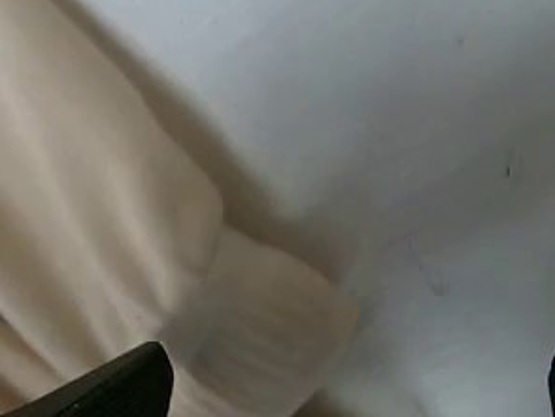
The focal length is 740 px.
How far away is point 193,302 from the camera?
0.527 ft

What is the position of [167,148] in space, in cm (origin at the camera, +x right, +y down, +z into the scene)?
(-2.1, -1.1, 14.9)

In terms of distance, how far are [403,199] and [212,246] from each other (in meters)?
0.041

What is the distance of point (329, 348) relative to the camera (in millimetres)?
167

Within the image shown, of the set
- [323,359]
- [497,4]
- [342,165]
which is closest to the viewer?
[497,4]

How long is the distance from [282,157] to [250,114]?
0.035 ft

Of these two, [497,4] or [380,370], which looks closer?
[497,4]

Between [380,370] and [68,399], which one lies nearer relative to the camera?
[68,399]

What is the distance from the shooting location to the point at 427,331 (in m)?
0.165

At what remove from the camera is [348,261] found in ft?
0.517

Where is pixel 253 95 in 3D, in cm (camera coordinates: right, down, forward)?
(-0.4, -2.0, 13.8)

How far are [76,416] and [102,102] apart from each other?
0.202 ft

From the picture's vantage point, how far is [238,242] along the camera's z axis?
0.159 meters

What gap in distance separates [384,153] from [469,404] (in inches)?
3.03

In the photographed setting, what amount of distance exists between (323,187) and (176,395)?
0.211ft

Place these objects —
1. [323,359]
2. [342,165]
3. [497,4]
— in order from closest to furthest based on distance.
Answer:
[497,4], [342,165], [323,359]

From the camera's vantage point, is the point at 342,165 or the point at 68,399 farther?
the point at 342,165

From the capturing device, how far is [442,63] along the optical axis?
12.3cm

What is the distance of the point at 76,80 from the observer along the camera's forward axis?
0.471ft

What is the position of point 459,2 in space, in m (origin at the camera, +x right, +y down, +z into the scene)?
(0.029, -0.032, 0.116)

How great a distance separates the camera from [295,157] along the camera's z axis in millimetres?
144

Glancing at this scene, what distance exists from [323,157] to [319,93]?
0.014m

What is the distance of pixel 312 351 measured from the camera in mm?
167
